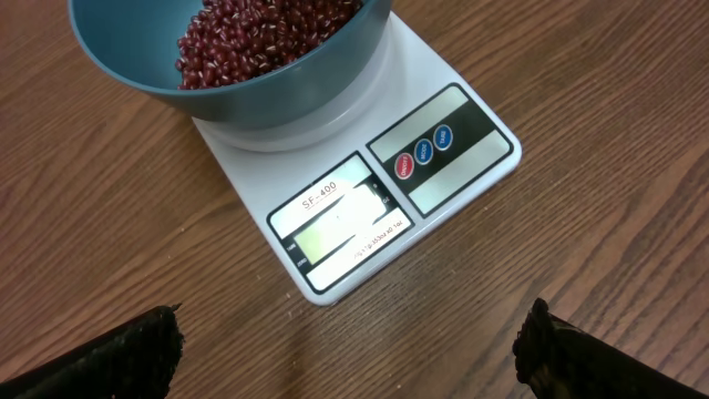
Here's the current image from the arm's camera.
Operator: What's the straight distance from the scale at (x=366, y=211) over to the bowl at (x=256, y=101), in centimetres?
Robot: 8.5 centimetres
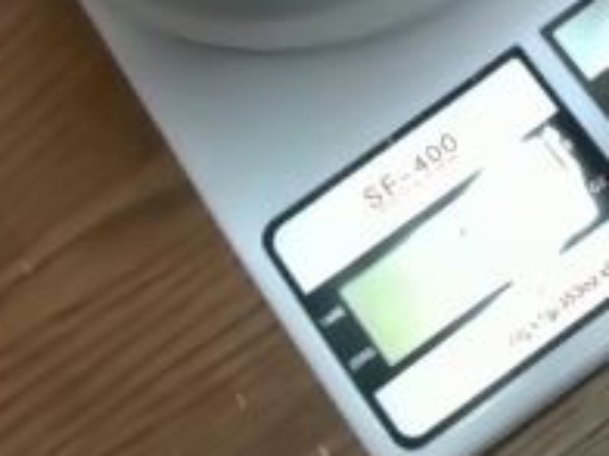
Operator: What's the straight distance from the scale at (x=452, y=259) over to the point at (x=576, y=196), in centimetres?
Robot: 2.8 centimetres
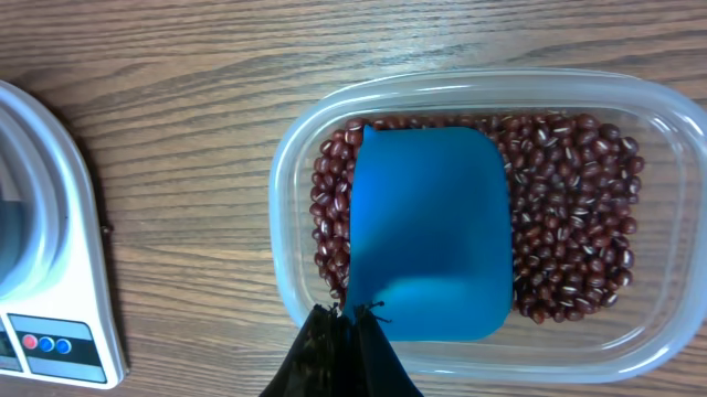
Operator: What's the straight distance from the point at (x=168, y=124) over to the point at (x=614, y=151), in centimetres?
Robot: 23.4 centimetres
